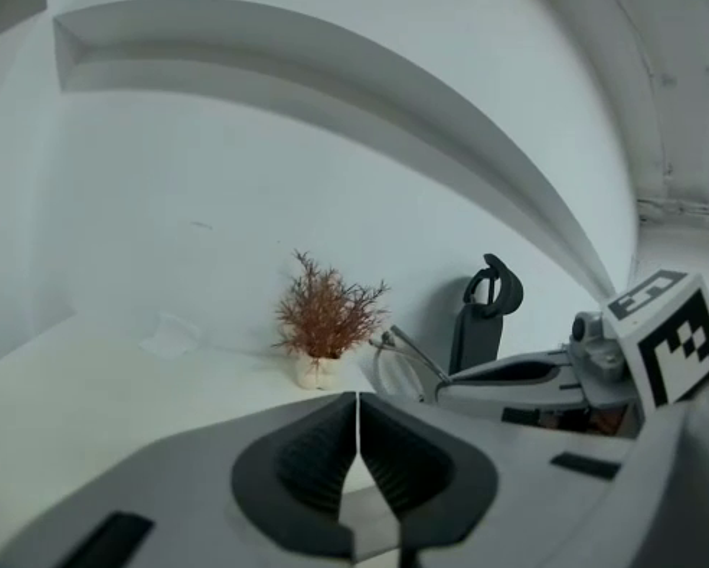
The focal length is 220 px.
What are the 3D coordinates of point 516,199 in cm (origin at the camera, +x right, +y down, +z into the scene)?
(63.5, -33.5, 70.4)

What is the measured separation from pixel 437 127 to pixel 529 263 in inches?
28.07

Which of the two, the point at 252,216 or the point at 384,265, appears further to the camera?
the point at 384,265

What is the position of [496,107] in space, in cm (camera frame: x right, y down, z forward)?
(36.3, -46.0, 40.8)

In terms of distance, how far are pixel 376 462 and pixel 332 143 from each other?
55.7 cm

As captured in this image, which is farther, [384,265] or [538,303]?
[538,303]

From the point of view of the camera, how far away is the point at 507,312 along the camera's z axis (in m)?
0.635

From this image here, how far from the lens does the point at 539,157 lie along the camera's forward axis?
49.9 centimetres

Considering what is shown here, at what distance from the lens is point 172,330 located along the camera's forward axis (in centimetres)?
41.1

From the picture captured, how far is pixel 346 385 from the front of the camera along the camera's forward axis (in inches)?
18.76

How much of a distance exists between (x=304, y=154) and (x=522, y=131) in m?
0.612

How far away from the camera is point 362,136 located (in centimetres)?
47.3

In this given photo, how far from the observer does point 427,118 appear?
0.497 meters

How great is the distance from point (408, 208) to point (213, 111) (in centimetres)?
52.1

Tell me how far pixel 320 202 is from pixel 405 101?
0.350m

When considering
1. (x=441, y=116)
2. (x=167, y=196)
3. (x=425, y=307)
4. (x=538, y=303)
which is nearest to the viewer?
(x=167, y=196)

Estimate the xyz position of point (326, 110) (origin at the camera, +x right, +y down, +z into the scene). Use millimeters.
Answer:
(-68, -408, 431)

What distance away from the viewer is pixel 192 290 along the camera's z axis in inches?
16.57

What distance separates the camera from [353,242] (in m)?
0.524

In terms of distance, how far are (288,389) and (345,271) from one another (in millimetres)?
297

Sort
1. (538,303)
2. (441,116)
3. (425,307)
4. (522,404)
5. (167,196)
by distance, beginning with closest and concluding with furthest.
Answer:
(522,404) → (167,196) → (441,116) → (425,307) → (538,303)

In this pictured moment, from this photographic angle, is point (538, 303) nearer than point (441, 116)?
No

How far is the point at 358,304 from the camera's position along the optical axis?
438 millimetres
